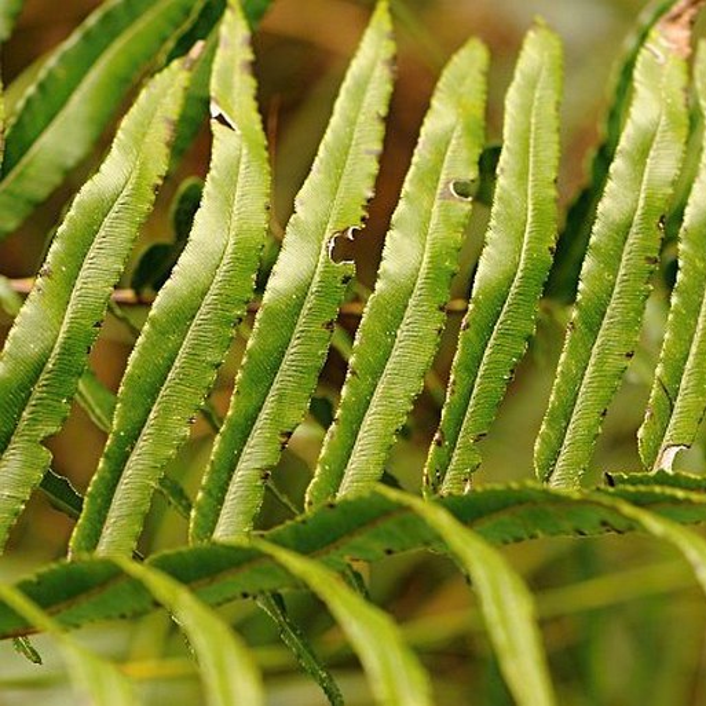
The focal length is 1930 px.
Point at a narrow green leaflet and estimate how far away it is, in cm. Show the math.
Location: (186, 311)
Edge pixels: (112, 551), (240, 14)
Size in pixels = √((240 - 112)² + (551 - 14)²) = 552 px
Real size ≈ 10.0 cm
Depth = focal length × real size / size in pixels = 1930 × 10.0 / 552 = 35.0 cm
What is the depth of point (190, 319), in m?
0.35
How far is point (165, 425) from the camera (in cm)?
34.5
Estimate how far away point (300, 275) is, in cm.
35.7
